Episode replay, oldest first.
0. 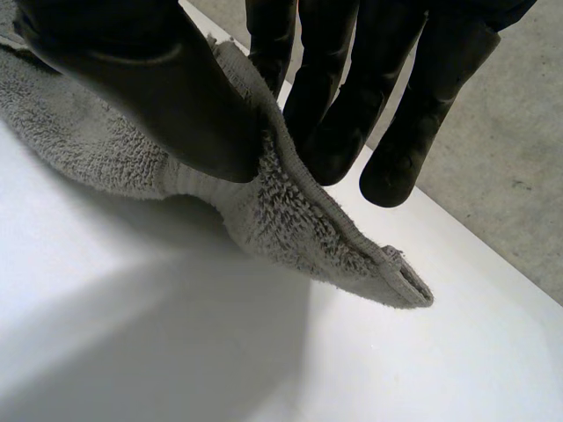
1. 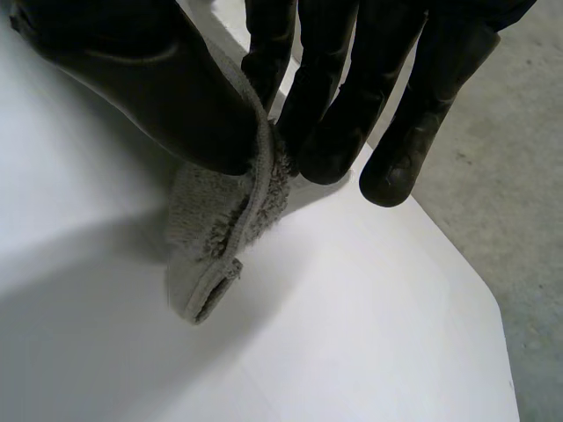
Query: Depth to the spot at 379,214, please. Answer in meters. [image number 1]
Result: 0.452
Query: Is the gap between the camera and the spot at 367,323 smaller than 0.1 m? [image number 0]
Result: No
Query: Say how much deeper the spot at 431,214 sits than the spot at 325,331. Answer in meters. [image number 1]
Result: 0.406
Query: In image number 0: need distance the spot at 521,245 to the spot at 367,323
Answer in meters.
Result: 0.489
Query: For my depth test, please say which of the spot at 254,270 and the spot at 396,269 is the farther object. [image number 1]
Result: spot at 396,269
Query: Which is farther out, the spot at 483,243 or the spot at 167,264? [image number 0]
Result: spot at 483,243
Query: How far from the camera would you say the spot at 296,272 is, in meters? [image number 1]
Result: 0.247
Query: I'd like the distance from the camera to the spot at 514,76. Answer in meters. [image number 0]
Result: 0.528
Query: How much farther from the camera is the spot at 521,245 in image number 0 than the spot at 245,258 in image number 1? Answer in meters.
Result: 0.354
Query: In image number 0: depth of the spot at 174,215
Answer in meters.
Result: 0.199
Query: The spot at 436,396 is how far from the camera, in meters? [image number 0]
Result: 0.216
